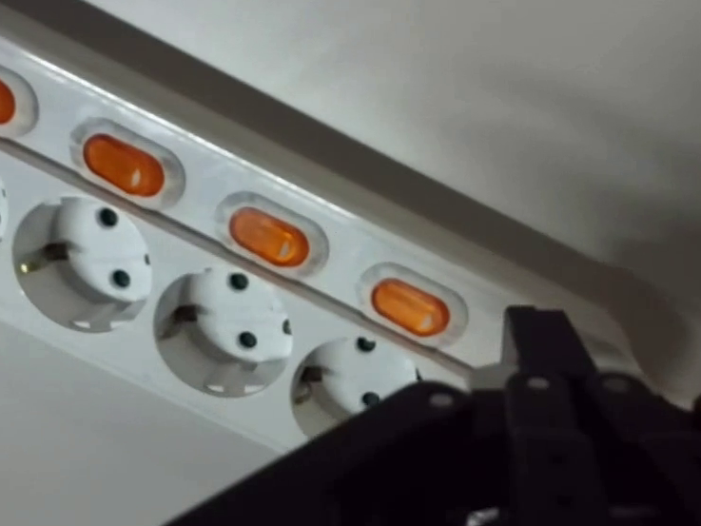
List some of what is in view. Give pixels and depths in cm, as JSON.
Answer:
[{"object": "round sockets", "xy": [81, 265], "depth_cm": 21.8}, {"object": "unlit neighbour", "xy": [410, 308], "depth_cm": 18.9}]

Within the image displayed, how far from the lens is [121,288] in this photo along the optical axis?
0.219m

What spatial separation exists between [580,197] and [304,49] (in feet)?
0.306

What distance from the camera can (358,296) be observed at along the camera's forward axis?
0.628 feet

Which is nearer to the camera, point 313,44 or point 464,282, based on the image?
point 464,282

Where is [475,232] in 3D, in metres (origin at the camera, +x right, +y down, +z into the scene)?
(0.039, -0.010, 0.216)

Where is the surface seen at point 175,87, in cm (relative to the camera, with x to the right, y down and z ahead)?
(-5.2, -5.3, 21.6)

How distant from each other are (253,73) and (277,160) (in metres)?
0.032

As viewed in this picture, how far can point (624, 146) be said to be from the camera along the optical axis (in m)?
0.201

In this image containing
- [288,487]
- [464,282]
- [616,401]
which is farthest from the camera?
[464,282]

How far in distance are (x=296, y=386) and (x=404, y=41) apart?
105 millimetres

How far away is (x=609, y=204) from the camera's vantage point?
207 millimetres

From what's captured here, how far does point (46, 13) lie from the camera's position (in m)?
0.217

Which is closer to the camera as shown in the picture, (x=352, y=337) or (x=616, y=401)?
(x=616, y=401)

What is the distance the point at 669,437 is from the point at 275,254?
116mm

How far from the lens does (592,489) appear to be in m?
0.089

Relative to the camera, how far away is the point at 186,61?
214 millimetres

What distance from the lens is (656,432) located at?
10.3cm
